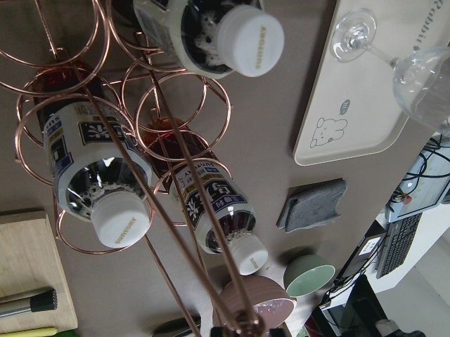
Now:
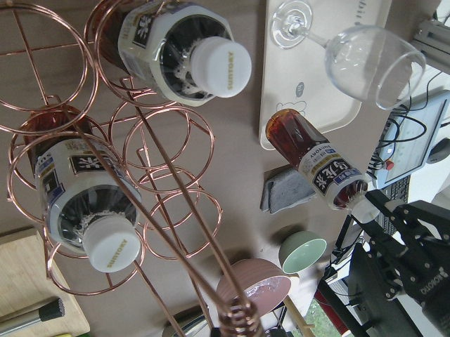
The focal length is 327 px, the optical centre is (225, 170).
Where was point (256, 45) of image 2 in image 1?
[313, 52]
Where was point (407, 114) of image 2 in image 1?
[436, 150]
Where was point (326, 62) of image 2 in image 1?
[393, 81]
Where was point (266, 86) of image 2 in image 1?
[313, 97]
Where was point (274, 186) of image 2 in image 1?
[297, 204]
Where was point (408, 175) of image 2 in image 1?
[421, 212]
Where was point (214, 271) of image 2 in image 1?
[218, 283]
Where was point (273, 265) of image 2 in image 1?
[278, 286]
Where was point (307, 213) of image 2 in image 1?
[320, 237]
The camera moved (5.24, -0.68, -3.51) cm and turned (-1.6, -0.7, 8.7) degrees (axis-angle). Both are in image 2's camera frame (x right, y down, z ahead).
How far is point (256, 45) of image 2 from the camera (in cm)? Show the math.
In image 1: (313, 52)
Lens distortion: small
Without the rotation = (313, 52) rotated by (1.6, 0.7, -8.7) degrees = (298, 29)
Disparity in x = 298 − 256 = 42 px
Pixels from centre = 298 − 225 = 73 px
Depth = (focal length × move right − pixels from centre × move ahead) ÷ disparity = (327 × 5.24 − 73 × (-3.51)) ÷ 42 = (1713.48 − (-256.23)) ÷ 42 = 1969.71 ÷ 42 = 46.9 cm
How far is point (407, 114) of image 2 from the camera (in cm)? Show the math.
In image 1: (436, 150)
Lens distortion: small
Without the rotation = (436, 150) rotated by (1.6, 0.7, -8.7) degrees = (436, 108)
Disparity in x = 436 − 407 = 29 px
Pixels from centre = 436 − 225 = 211 px
Depth = (focal length × move right − pixels from centre × move ahead) ÷ disparity = (327 × 5.24 − 211 × (-3.51)) ÷ 29 = (1713.48 − (-740.61)) ÷ 29 = 2454.09 ÷ 29 = 84.6 cm
